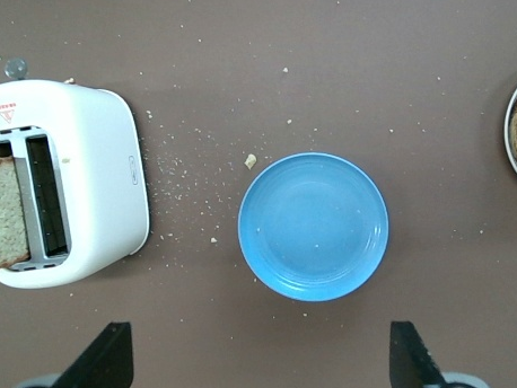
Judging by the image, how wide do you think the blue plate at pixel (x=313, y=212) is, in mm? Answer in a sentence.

Side to side, the width of the blue plate at pixel (x=313, y=212) is about 196 mm.

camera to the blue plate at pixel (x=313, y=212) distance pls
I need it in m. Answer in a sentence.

The z-distance from the camera to the blue plate at pixel (x=313, y=212) is 0.590 m.

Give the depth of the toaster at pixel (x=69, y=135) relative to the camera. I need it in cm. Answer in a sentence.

The toaster at pixel (x=69, y=135) appears at a camera distance of 44.9 cm.

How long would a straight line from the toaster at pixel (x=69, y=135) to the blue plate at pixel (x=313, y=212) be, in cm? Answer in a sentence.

Measured point to point, the toaster at pixel (x=69, y=135) and the blue plate at pixel (x=313, y=212) are 30.9 cm apart.

